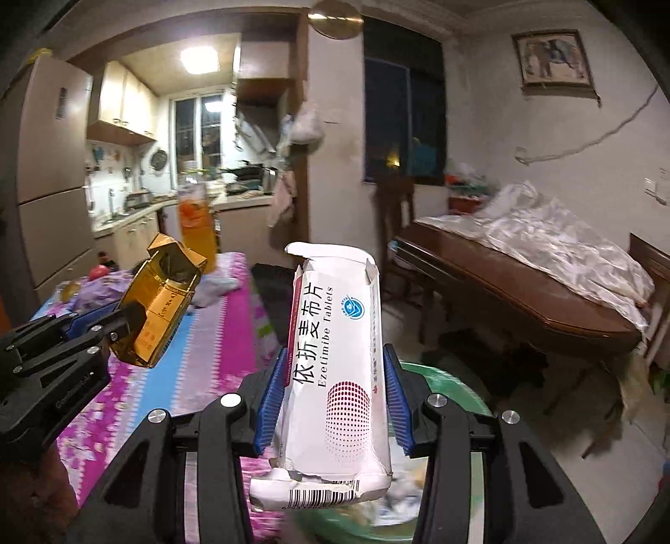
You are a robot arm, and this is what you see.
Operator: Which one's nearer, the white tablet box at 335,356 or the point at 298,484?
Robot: point at 298,484
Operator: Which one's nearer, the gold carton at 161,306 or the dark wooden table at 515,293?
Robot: gold carton
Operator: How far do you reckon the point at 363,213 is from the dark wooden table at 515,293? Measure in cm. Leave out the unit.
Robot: 124.7
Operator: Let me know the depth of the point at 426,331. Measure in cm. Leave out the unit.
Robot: 156.1
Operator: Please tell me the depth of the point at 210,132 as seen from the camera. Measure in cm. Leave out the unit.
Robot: 274.5
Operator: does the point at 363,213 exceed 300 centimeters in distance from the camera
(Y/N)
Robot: N
